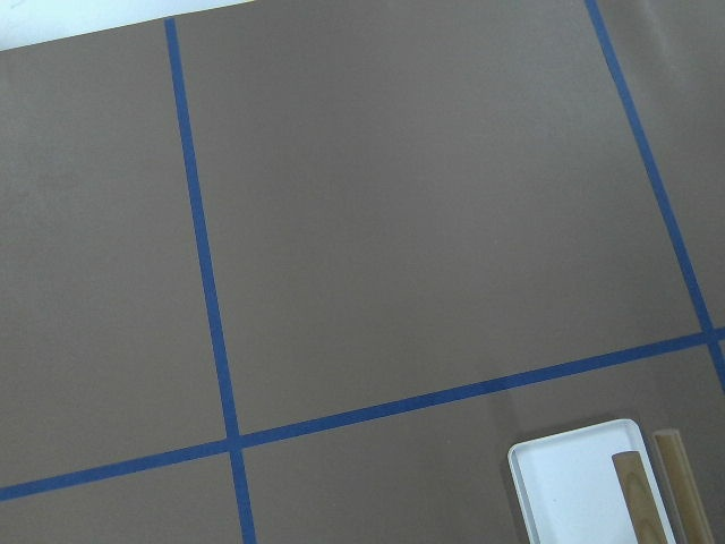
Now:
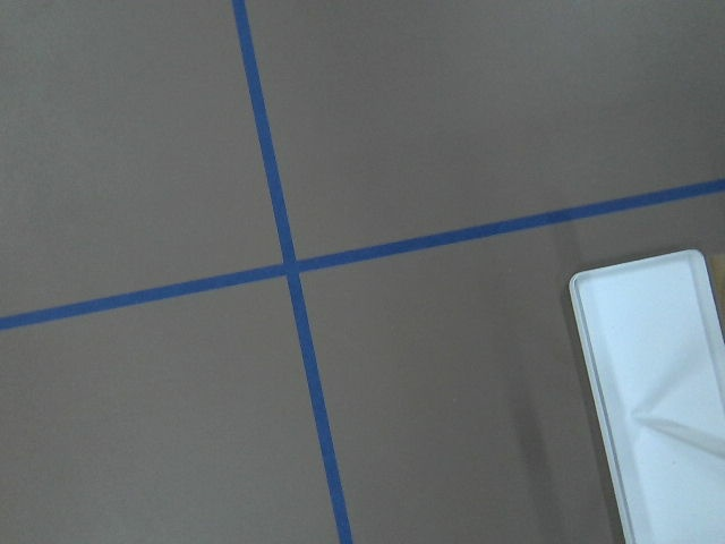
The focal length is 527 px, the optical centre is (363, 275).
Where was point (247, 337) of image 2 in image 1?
[188, 516]
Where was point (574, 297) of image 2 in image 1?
[514, 470]
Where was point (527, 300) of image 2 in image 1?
[468, 473]
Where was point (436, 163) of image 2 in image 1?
[375, 337]
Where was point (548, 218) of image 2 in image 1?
[484, 388]
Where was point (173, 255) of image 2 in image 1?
[120, 432]
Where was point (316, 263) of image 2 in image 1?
[259, 438]
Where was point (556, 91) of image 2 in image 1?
[486, 266]
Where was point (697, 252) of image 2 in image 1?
[632, 420]
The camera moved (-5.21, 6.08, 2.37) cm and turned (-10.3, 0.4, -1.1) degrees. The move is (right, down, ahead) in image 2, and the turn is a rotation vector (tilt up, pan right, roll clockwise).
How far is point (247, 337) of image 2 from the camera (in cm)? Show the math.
Same point in image 1: (188, 516)
Lens distortion: small
Corrected for the turn = (188, 516) rotated by (10.3, -0.4, 1.1) degrees = (191, 406)
Disparity in y = 406 − 337 = 69 px
Pixels from centre = 406 − 275 = 131 px
Depth = (focal length × move down − pixels from centre × move ahead) ÷ disparity = (527 × 6.08 − 131 × 2.37) ÷ 69 = (3204.16 − 310.47) ÷ 69 = 2893.69 ÷ 69 = 41.9 cm
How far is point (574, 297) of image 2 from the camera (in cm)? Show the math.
Same point in image 1: (514, 470)
Lens distortion: small
Corrected for the turn = (514, 470) rotated by (10.3, -0.4, 1.1) degrees = (500, 370)
Disparity in x = 500 − 574 = -74 px
Pixels from centre = 500 − 363 = 137 px
Depth = (focal length × move right − pixels from centre × move ahead) ÷ disparity = (527 × (-5.21) − 137 × 2.37) ÷ (-74) = (-2745.67 − 324.69) ÷ (-74) = -3070.36 ÷ (-74) = 41.5 cm
